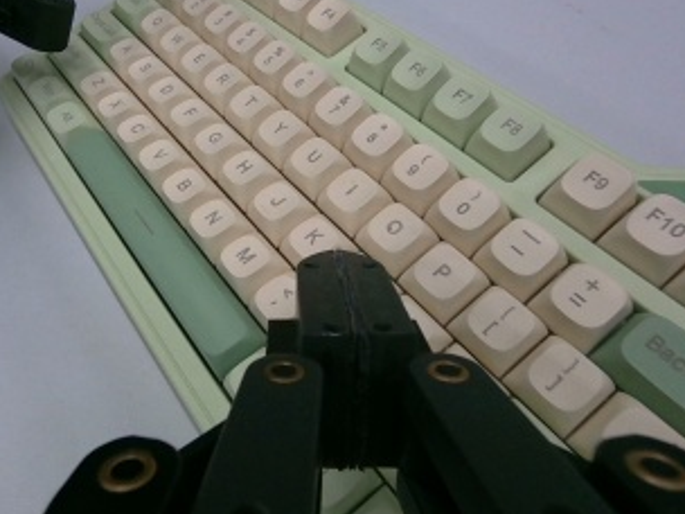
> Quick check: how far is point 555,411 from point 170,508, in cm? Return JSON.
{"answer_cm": 9.4}
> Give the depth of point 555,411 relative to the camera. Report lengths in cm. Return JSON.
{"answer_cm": 11.6}
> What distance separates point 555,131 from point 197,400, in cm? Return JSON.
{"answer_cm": 13.4}
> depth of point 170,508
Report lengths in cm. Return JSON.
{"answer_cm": 5.0}
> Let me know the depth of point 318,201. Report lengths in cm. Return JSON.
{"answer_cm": 15.7}
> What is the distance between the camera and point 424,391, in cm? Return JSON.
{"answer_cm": 6.6}
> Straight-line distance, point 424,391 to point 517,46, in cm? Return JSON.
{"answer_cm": 20.2}
